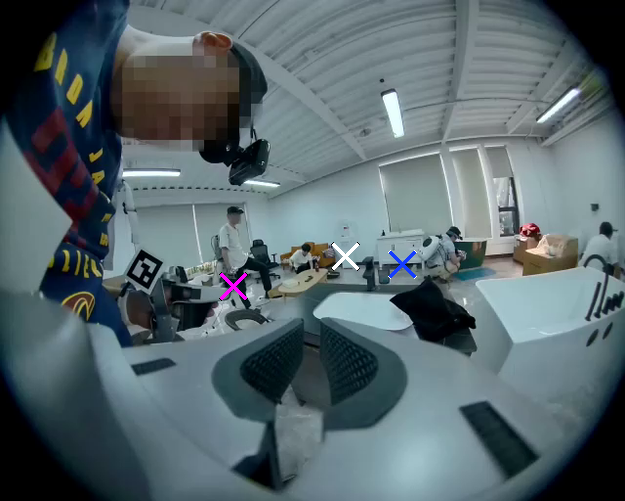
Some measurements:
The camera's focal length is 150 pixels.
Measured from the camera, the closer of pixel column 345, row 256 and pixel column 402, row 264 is pixel column 402, row 264.
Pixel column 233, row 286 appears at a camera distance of 11.1 feet.
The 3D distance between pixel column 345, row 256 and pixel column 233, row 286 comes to 10.0 feet.
